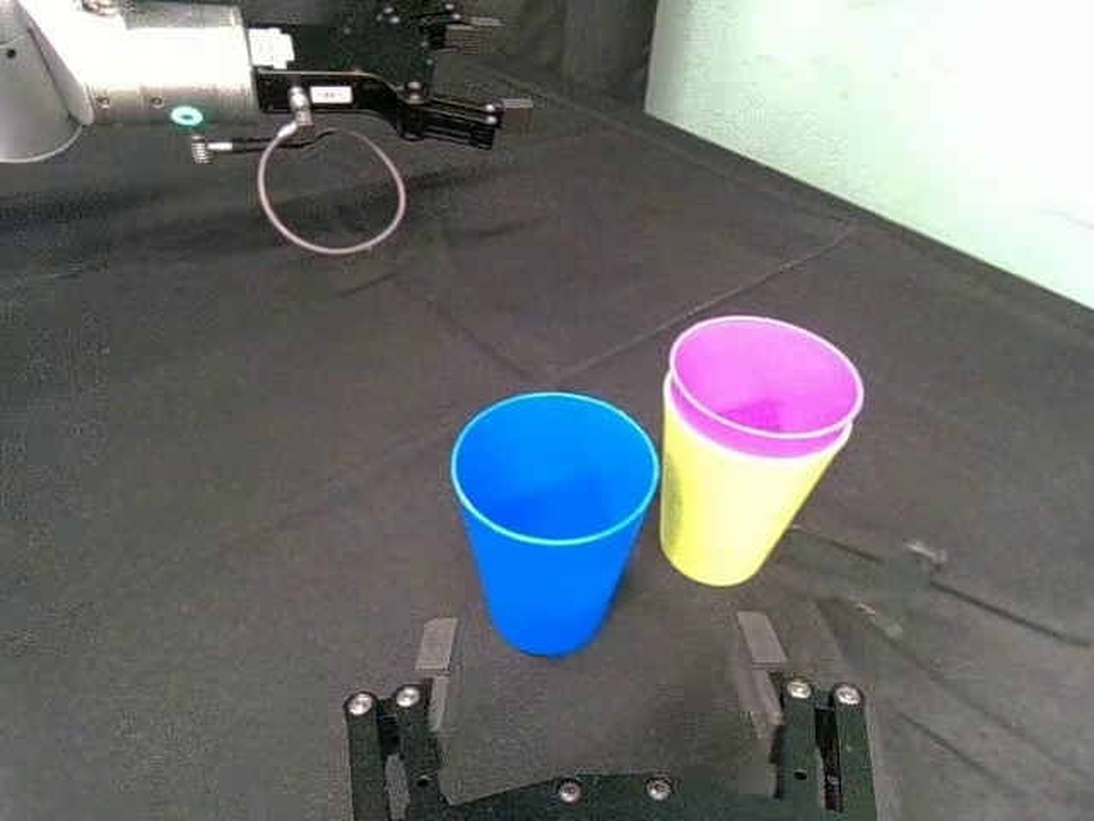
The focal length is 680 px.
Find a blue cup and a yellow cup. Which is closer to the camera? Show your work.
Blue cup: at (551, 515), depth ≈ 26.6 cm
Yellow cup: at (735, 503), depth ≈ 22.8 cm
Compare the depths: 22.8 < 26.6
Closer: yellow cup
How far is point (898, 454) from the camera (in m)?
0.333
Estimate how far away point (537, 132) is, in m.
0.629
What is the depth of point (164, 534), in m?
0.282
